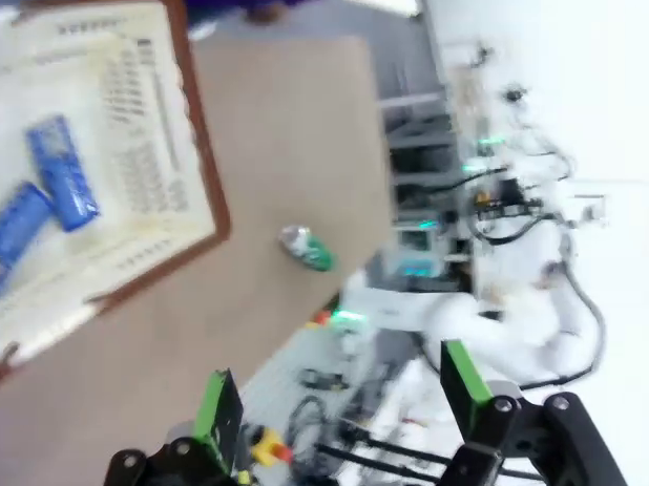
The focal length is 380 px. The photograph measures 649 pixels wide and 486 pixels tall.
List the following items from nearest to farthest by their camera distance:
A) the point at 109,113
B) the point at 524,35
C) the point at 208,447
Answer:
the point at 208,447 → the point at 109,113 → the point at 524,35

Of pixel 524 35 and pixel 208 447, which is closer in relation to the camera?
pixel 208 447

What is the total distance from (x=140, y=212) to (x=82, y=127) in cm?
13.7

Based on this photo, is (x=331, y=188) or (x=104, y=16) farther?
(x=331, y=188)

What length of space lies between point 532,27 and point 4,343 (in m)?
3.947

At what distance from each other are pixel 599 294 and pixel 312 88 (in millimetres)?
3588

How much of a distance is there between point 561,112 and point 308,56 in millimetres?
3096

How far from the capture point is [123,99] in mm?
377

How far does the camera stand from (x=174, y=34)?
0.982 ft

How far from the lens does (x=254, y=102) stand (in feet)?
2.277

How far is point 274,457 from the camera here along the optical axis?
0.897m

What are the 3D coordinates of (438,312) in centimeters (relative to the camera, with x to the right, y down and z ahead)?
(31.8, 19.2, 101.7)

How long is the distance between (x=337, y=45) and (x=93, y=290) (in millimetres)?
931

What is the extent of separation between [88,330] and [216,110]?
409 mm

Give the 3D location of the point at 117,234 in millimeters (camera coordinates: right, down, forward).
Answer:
(-260, -11, 429)

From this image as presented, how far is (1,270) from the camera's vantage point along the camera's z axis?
1.024 feet

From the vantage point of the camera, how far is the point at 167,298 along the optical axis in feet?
1.788

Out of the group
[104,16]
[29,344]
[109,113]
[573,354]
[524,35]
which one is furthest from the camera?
[524,35]

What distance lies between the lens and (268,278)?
77.7 cm

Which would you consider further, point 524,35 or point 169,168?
point 524,35

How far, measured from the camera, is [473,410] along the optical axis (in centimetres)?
10.2

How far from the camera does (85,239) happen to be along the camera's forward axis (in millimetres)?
414

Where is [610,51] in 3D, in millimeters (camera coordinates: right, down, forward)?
(2611, -1743, 2431)
